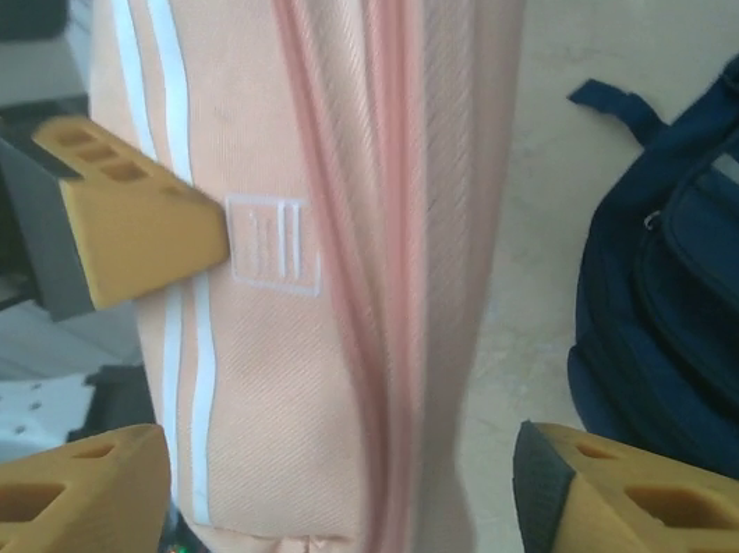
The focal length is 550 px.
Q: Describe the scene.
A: A peach-pink fabric item with white stripes and a small square logo fills much of the view, close to the camera. Yellow and dark grey gripper fingers surround it. A navy bag sits to the right on a pale surface, with blurry dark and white objects on the left.
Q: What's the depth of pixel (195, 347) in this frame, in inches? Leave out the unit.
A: 6.2
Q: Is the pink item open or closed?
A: The pink item looks closed.
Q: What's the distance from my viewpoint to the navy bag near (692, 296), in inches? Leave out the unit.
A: 10.7
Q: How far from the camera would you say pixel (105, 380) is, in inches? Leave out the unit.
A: 15.9
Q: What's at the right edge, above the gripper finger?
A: A navy blue bag
